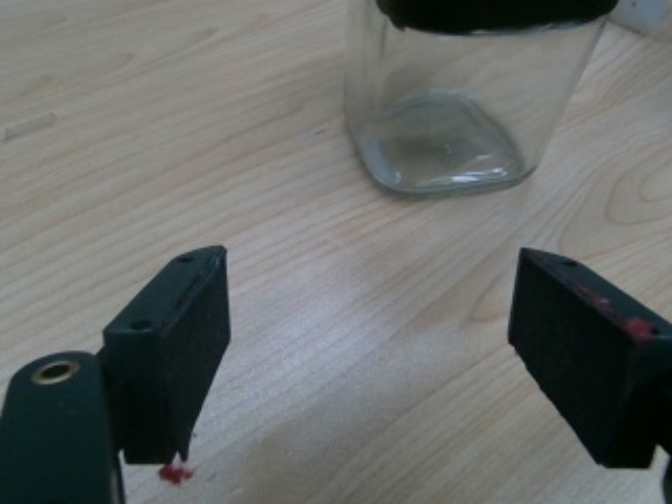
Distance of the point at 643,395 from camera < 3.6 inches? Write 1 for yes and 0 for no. 1
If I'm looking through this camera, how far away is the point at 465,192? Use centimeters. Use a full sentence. From where the picture was taken, the point at 465,192 is about 18.4 centimeters away.
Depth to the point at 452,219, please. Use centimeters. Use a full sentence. From the viewpoint of this photo, the point at 452,219 is 17.4 centimeters away.
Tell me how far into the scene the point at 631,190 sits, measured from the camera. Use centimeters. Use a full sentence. Relative to the camera, the point at 631,190 sits at a depth of 18.8 centimeters.
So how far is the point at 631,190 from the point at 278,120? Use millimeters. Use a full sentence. The vector from the point at 631,190 to the point at 278,120 has a length of 154 millimeters.
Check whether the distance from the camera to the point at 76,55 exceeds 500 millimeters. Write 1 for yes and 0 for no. 0
